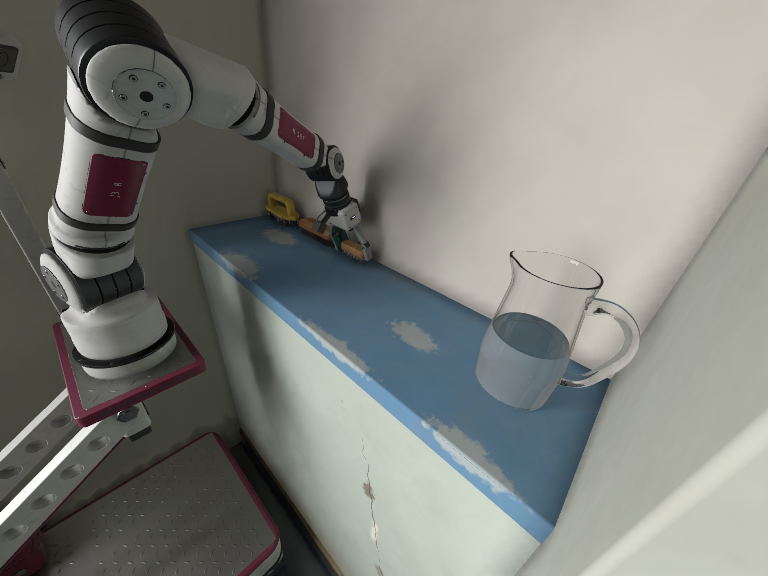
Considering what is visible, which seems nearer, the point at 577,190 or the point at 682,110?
the point at 682,110

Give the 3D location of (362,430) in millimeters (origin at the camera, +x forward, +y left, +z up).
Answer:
(564, 40, -265)

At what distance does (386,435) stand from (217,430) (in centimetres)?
114.9

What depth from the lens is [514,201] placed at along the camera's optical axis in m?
0.53

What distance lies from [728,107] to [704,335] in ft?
1.05

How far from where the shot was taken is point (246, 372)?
101.1 centimetres

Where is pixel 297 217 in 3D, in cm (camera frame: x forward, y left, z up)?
(98.0, 27.9, 22.7)

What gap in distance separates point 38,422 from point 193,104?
759 millimetres

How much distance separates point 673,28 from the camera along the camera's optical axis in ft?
1.15

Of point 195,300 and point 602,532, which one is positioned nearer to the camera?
point 602,532

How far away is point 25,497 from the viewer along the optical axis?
1.796 feet

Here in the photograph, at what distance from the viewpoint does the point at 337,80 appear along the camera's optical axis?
0.72 meters

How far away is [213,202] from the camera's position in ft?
3.06

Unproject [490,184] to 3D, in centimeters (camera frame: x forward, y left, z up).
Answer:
(55.2, -19.4, 18.8)

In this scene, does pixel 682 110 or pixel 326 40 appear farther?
pixel 326 40

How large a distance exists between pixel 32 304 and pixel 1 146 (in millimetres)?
356

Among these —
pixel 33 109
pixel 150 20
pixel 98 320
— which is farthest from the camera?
pixel 33 109

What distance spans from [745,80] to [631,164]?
115 millimetres

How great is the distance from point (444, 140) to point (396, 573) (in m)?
0.93

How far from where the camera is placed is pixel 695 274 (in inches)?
13.07

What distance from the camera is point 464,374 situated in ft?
1.65

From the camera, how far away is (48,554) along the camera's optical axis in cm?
87.9

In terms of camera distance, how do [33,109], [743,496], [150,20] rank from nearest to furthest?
[743,496] < [150,20] < [33,109]
